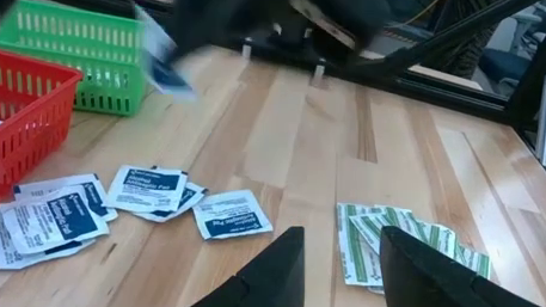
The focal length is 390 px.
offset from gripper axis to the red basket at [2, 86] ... Left by 241 millimeters, up by 23 millimeters
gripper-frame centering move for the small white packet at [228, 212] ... Left by 69 millimeters, down by 63 millimeters
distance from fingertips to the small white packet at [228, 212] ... 185 millimeters
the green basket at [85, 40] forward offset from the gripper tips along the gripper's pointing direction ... 312 millimeters
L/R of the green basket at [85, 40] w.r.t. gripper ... Left
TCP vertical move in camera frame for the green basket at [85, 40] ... Up
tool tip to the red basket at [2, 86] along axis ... 196 millimeters
